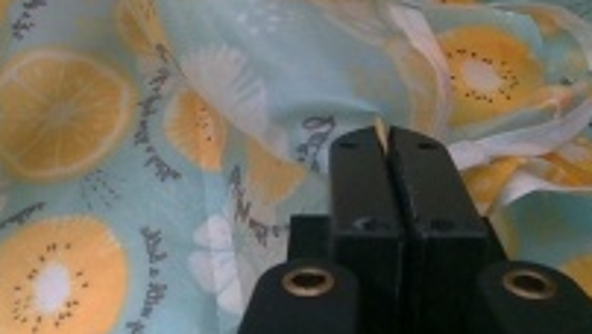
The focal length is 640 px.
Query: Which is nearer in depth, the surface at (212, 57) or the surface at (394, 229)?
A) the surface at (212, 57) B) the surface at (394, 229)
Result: B
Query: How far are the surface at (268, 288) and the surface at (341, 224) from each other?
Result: 1.4cm
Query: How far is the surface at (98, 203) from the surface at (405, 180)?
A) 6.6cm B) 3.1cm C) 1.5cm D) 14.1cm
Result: D
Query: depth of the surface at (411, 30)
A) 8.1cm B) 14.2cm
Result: B
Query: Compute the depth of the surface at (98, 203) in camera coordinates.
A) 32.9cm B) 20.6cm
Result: B
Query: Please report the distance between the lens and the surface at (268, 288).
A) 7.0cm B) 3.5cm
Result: A
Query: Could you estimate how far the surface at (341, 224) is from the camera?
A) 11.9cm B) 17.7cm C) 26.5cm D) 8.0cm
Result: D
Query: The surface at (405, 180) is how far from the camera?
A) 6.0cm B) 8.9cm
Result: B
